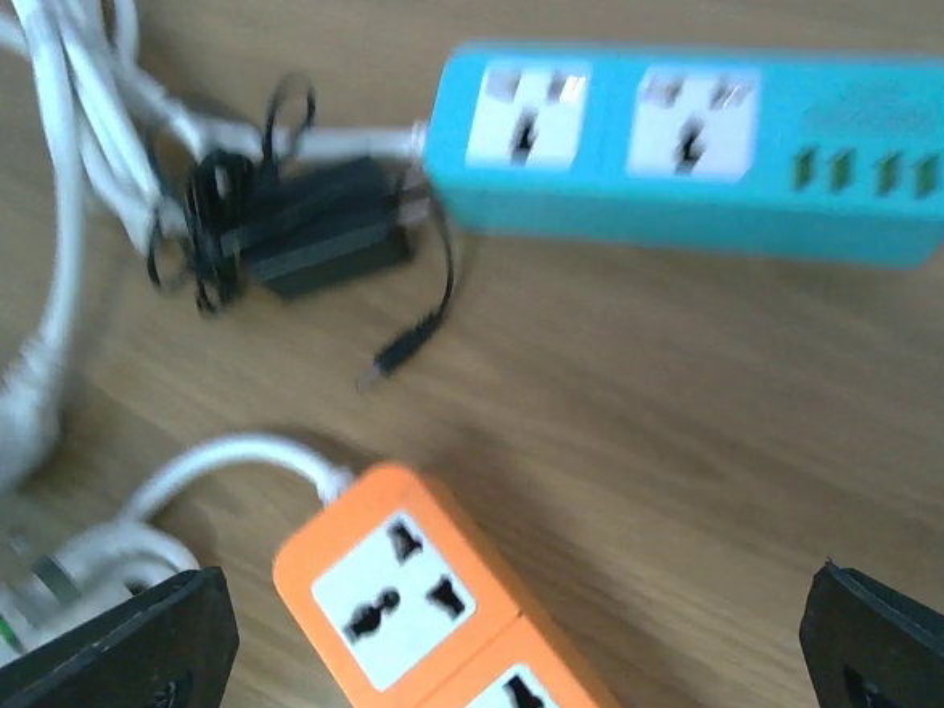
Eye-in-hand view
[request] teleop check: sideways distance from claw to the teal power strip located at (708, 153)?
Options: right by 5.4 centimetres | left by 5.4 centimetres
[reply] right by 5.4 centimetres
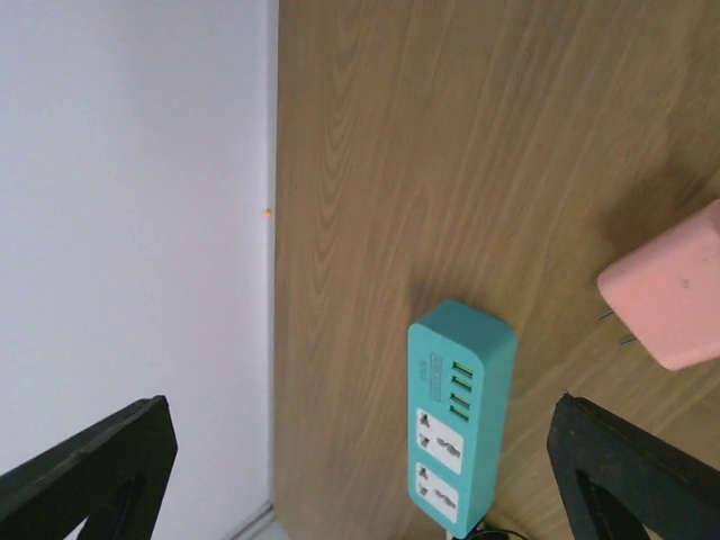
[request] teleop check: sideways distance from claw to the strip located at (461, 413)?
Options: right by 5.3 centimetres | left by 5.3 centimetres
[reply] right by 5.3 centimetres
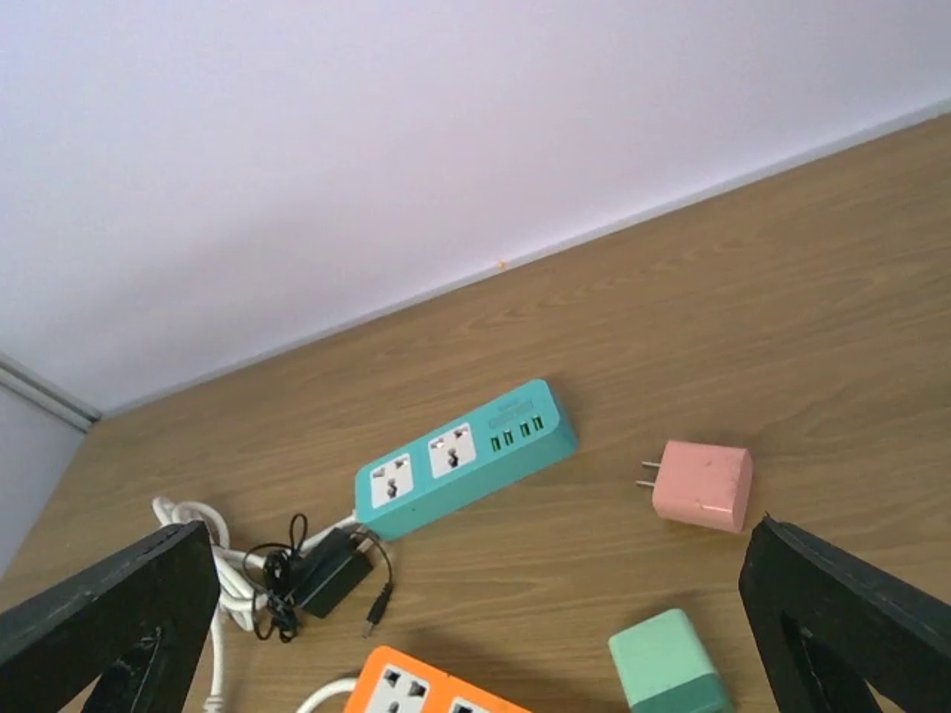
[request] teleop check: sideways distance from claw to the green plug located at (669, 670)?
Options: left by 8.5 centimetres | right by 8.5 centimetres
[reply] right by 8.5 centimetres
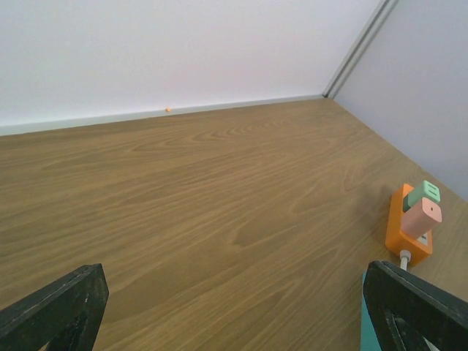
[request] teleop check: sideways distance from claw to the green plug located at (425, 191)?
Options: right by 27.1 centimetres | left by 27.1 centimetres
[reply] right by 27.1 centimetres
